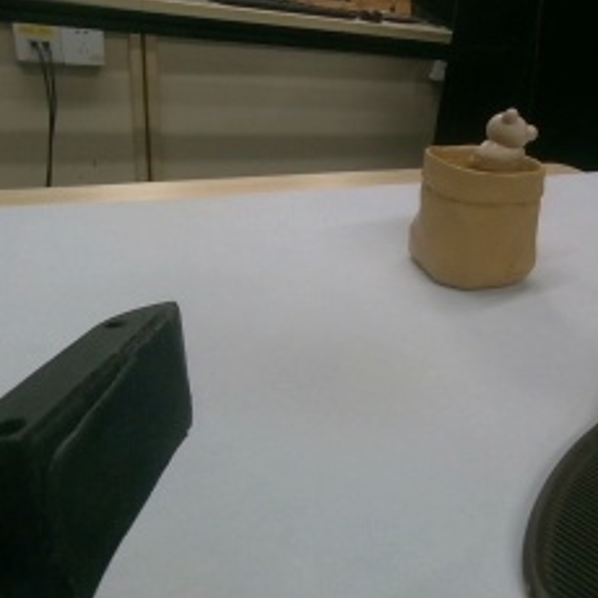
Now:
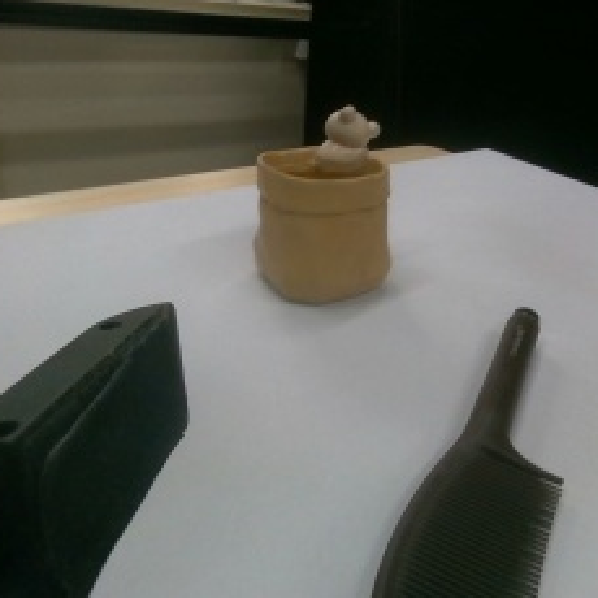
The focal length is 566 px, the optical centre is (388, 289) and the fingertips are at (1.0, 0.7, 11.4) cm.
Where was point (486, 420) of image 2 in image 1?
out of view
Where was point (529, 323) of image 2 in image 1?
out of view
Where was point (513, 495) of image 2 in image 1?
out of view
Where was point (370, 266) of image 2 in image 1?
[518, 259]
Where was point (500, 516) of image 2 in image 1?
out of view
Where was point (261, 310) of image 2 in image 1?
[413, 289]
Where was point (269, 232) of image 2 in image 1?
[428, 218]
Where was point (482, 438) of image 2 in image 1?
out of view
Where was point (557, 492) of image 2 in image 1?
out of view
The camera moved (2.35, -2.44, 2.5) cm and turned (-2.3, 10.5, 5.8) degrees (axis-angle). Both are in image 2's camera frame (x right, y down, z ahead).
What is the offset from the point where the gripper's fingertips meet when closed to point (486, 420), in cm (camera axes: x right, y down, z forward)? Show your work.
Match in image 1: out of view, so can't triangulate
Estimated depth ≈ 24.7 cm
Right of the camera = (x - centre x) × depth / focal length = (486 - 388) × 24.7 / 566 = 4.3 cm
Down from the camera = (y - centre y) × depth / focal length = (420 - 289) × 24.7 / 566 = 5.7 cm
From the fingertips = (right, down, depth) - fingertips = (4.3, 5.7, 24.7) - (1.0, 0.7, 11.4) = (3.3, 5.0, 13.3) cm
Between the fingers? no
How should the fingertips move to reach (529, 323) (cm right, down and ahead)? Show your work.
Match in image 1: out of view, so can't triangulate
Estimated depth ≈ 31.2 cm
Right of the camera = (x - centre x) × depth / focal length = (529 - 388) × 31.2 / 566 = 7.8 cm
Down from the camera = (y - centre y) × depth / focal length = (323 - 289) × 31.2 / 566 = 1.9 cm
From the fingertips = (right, down, depth) - fingertips = (7.8, 1.9, 31.2) - (1.0, 0.7, 11.4) = (6.8, 1.2, 19.8) cm
Between the fingers? no
